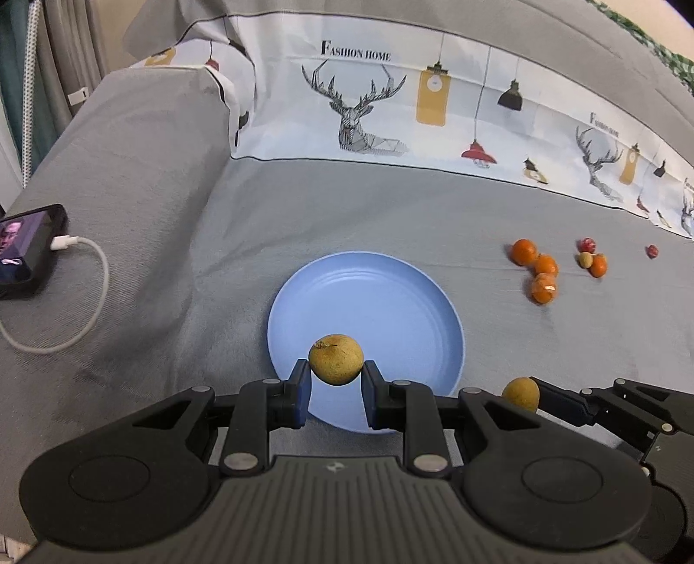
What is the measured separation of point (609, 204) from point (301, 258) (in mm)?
735

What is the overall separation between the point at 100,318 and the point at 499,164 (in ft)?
2.21

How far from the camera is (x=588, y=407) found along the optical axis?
0.14 metres

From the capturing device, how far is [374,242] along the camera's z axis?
1.332ft

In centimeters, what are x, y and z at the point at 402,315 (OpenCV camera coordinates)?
(6.9, 2.8, 34.4)

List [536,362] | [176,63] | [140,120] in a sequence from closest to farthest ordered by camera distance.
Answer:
[140,120] < [536,362] < [176,63]

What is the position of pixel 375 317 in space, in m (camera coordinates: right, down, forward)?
(0.040, 0.029, 0.341)

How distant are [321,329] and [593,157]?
78.5 cm

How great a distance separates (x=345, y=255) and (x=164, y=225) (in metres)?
0.20

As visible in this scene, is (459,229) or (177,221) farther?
(459,229)

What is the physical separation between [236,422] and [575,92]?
81.9 cm

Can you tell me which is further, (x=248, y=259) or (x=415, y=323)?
(x=248, y=259)

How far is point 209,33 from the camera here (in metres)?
0.41

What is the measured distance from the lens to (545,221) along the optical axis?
48.1cm

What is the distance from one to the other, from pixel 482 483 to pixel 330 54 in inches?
24.22

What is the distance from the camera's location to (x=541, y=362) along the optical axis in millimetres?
333

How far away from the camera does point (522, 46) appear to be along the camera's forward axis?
419 mm

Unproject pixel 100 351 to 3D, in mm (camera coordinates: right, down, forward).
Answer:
(-156, 41, 167)

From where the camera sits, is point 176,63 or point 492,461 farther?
point 176,63

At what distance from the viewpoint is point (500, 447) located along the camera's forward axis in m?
0.06

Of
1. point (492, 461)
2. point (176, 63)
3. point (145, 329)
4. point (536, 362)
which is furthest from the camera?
point (176, 63)

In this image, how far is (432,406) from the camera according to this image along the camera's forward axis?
0.09m

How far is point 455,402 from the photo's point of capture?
3.82 inches
